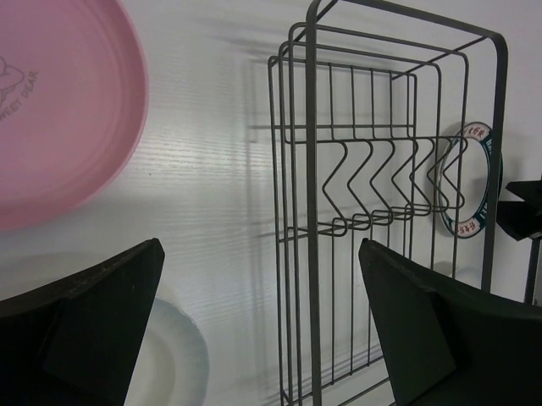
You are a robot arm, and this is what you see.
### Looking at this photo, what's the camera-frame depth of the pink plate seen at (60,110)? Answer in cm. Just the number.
23.5

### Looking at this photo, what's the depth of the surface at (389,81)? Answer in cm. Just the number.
40.1

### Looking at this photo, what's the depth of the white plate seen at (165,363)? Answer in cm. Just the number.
29.3

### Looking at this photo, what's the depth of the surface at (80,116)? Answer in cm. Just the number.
24.2

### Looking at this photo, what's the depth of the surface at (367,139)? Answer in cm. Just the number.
39.5

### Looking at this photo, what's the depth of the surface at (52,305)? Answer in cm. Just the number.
7.5

